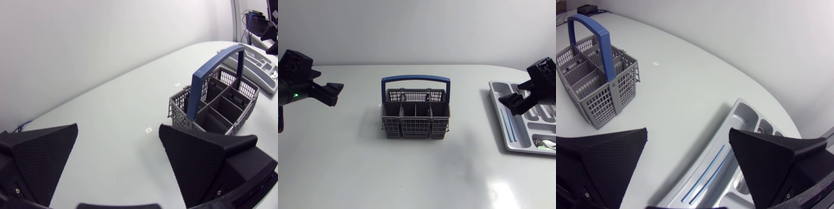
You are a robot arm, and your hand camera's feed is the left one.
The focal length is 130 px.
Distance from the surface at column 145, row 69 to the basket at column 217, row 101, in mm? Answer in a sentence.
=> The segment joining the basket at column 217, row 101 and the surface at column 145, row 69 has a length of 455 mm.
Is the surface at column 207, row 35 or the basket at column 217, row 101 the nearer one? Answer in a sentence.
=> Between the surface at column 207, row 35 and the basket at column 217, row 101, the one more in the foreground is the basket at column 217, row 101.
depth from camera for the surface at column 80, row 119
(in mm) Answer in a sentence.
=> The distance from the camera to the surface at column 80, row 119 is 474 mm.
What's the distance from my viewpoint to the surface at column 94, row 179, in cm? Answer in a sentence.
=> From the viewpoint of this photo, the surface at column 94, row 179 is 28.9 cm away.
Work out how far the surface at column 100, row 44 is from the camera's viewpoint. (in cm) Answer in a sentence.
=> Looking through the camera, the surface at column 100, row 44 is about 54.4 cm away.
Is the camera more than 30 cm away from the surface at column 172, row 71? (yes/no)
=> yes
